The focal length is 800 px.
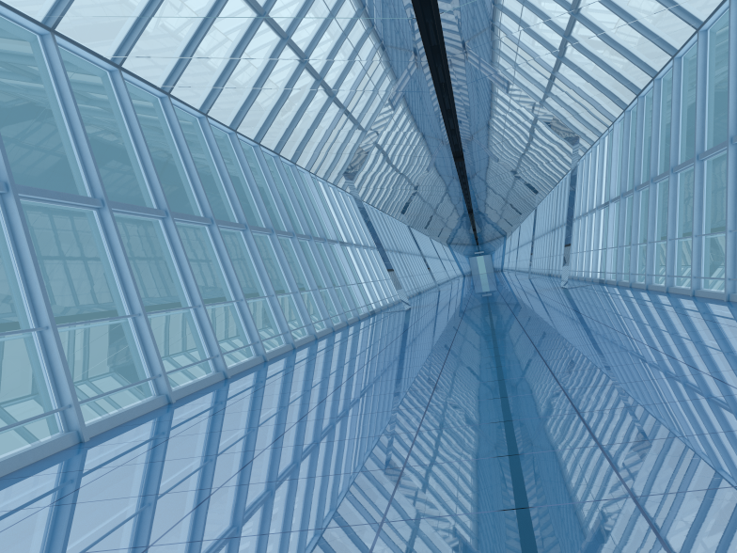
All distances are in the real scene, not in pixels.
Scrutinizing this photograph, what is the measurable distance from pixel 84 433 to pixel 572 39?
27.2 feet

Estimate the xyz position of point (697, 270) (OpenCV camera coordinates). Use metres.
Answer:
(5.54, -0.16, 14.30)

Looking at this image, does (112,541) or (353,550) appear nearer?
(353,550)

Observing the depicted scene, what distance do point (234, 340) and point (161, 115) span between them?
38.0ft

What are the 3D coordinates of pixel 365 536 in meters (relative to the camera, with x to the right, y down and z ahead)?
(-0.02, 0.97, 3.61)

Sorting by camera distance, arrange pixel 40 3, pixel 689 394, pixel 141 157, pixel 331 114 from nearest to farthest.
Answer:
pixel 689 394
pixel 40 3
pixel 141 157
pixel 331 114

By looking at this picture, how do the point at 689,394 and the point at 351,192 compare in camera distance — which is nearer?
the point at 689,394

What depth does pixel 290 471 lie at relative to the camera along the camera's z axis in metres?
5.01

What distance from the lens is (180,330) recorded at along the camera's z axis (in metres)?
29.0

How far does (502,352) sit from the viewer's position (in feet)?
31.9

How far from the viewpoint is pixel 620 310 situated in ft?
43.8

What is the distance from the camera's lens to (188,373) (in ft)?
95.4

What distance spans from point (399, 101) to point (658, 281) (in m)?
18.8

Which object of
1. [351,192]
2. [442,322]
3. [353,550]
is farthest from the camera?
[351,192]

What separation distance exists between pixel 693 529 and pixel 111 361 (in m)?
31.0

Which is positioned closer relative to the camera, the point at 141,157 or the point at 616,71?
the point at 141,157

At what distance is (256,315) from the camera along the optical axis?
27.8 meters

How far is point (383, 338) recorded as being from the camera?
14755 millimetres

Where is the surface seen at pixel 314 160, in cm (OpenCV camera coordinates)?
(-148, -310, 2216)

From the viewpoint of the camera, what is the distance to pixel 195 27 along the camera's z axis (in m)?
9.03

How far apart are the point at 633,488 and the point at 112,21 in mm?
7557

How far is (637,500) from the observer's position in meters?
3.58

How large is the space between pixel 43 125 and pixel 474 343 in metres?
32.1
